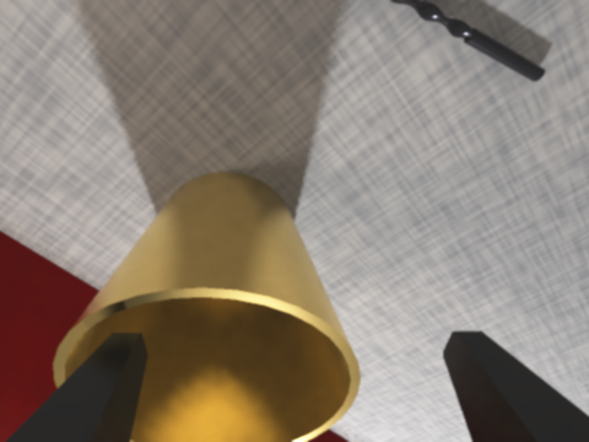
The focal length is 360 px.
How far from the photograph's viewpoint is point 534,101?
0.15 meters

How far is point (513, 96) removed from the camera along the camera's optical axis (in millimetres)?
153

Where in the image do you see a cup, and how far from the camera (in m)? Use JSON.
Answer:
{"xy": [223, 341], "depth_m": 0.166}

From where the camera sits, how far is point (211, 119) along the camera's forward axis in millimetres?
146

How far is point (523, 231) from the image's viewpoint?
0.20m

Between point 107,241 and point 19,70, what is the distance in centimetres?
8.2

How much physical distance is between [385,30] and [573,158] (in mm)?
108

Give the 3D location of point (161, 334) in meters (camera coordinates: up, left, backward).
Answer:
(-0.049, 0.058, -0.152)

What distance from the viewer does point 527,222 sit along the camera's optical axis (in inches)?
7.58

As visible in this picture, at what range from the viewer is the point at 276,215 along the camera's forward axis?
5.43 inches

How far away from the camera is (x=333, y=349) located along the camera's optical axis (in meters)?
0.12

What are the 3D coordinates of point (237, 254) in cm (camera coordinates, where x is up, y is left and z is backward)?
(-0.9, 1.6, -9.9)

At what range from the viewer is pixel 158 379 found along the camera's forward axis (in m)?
0.14

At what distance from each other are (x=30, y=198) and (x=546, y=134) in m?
0.23

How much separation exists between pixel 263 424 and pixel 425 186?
0.12m
